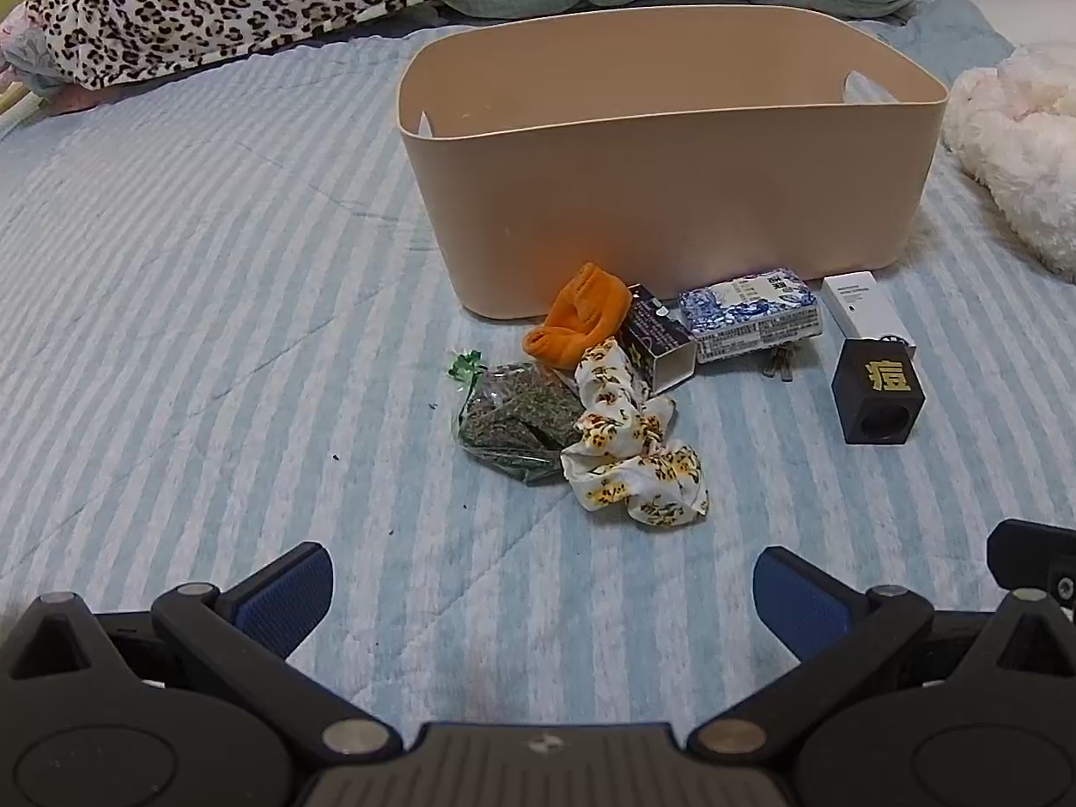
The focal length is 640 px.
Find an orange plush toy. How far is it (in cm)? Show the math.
Location: (589, 306)
Opposite edges: (547, 364), (615, 276)
Apparent size = sqrt((615 - 547)**2 + (364 - 276)**2) = 111 px
Actual size ~ 5.1 cm
Distance from the camera = focal length * actual size / apparent size = 640 * 5.1 / 111 = 29.4 cm
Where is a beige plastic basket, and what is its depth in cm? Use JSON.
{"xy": [675, 148], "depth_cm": 26.1}
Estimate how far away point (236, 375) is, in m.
0.33
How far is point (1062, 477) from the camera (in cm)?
24.6
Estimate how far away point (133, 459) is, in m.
0.29
